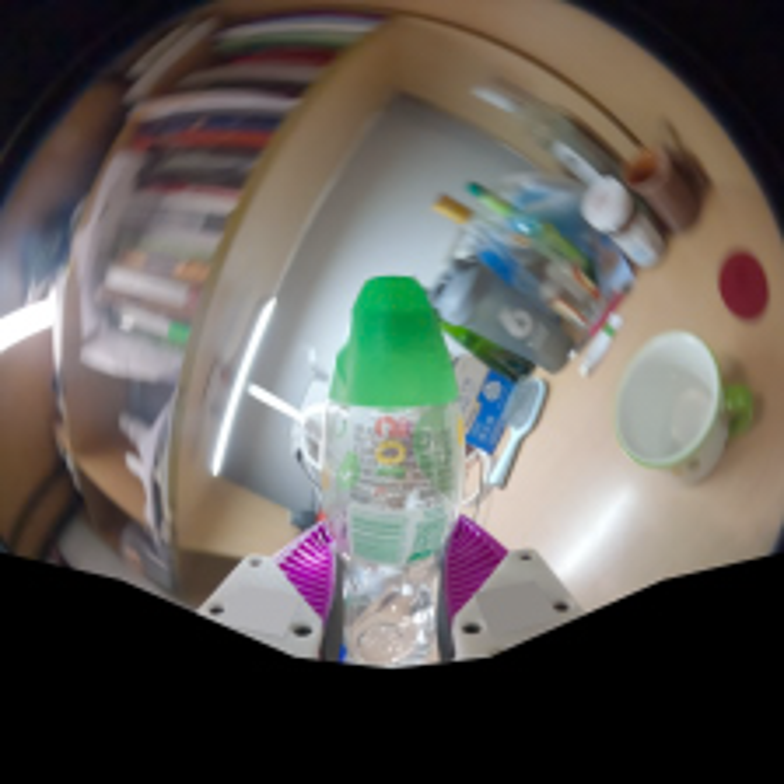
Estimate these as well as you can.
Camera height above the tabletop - 11 inches
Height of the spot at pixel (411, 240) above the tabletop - 11 inches
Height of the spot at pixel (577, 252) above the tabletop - 2 inches
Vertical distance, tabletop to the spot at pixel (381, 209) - 14 inches
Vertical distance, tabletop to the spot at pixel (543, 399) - 0 inches
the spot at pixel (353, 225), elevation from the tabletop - 16 inches
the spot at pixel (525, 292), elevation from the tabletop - 4 inches
